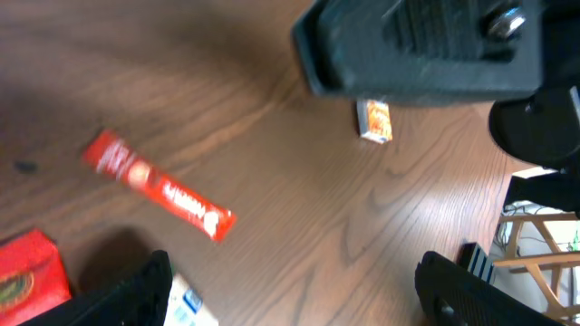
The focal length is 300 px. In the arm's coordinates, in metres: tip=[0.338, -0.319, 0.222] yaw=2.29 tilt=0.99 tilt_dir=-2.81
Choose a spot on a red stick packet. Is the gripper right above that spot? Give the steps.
Red stick packet: pixel (111, 158)
Going straight down, the gripper lands at: (178, 283)
Gap right in the picture ≈ -0.073 m
Gap up in the picture ≈ 0.113 m
Picture right, in the arm's axes = (cos(yaw), sin(yaw)) = (cos(2.29), sin(2.29)) = (-0.659, 0.752)
Picture up, in the arm's axes = (-sin(yaw), cos(yaw)) = (-0.752, -0.659)
Move = gap right × picture right + gap up × picture up = -0.073 × (-0.659, 0.752) + 0.113 × (-0.752, -0.659) = (-0.037, -0.129) m
Target = tip + move = (0.338, -0.319) + (-0.037, -0.129) = (0.301, -0.448) m
Distance to move = √((-0.037)² + (-0.129)²) = 0.134 m
Lined up (within 0.02 m)? 0.134 ≥ 0.02, so no
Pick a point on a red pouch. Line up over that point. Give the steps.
Red pouch: pixel (34, 291)
Going straight down, the gripper lands at: (178, 283)
Gap right in the picture ≈ -0.094 m
Gap up in the picture ≈ -0.007 m
Picture right, in the arm's axes = (cos(yaw), sin(yaw)) = (cos(2.29), sin(2.29)) = (-0.659, 0.752)
Picture up, in the arm's axes = (-sin(yaw), cos(yaw)) = (-0.752, -0.659)
Move = gap right × picture right + gap up × picture up = -0.094 × (-0.659, 0.752) + (-0.007) × (-0.752, -0.659) = (0.067, -0.066) m
Target = tip + move = (0.338, -0.319) + (0.067, -0.066) = (0.405, -0.385) m
Distance to move = √(0.067² + (-0.066)²) = 0.094 m
Lined up to begin with (within 0.02 m)? 0.094 ≥ 0.02, so no
